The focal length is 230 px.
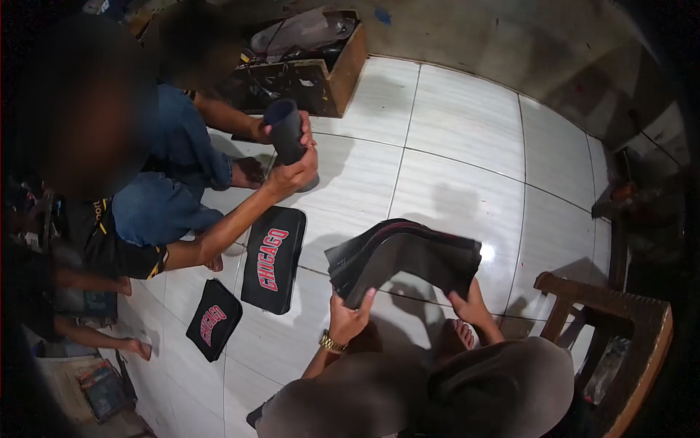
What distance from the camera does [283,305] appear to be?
570 mm

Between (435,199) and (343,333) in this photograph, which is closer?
(343,333)

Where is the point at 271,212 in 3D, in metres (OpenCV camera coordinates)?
(-0.236, -0.031, 0.617)

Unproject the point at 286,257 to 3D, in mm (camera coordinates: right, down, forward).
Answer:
(-179, 93, 580)

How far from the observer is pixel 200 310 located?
0.60m

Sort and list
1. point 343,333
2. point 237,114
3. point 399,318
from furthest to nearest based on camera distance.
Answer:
point 399,318 > point 237,114 > point 343,333

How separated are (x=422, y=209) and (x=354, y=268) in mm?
295

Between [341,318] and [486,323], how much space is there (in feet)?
0.90

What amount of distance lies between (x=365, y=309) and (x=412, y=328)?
22.9 cm

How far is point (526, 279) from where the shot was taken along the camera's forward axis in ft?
1.62

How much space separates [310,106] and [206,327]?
822 mm

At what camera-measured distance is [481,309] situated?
0.36m

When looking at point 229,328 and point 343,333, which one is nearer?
point 343,333

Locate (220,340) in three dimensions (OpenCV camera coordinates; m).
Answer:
(-0.450, 0.397, 0.588)

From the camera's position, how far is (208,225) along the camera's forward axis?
51.8 cm

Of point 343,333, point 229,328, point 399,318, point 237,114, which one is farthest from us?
point 229,328

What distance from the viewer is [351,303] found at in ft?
1.27

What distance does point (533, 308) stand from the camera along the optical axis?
1.532 feet

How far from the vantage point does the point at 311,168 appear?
48.1cm

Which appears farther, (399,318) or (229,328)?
(229,328)

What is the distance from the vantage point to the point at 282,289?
57.4 centimetres

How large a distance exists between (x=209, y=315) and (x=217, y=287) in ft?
0.37

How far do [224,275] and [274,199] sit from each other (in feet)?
1.10
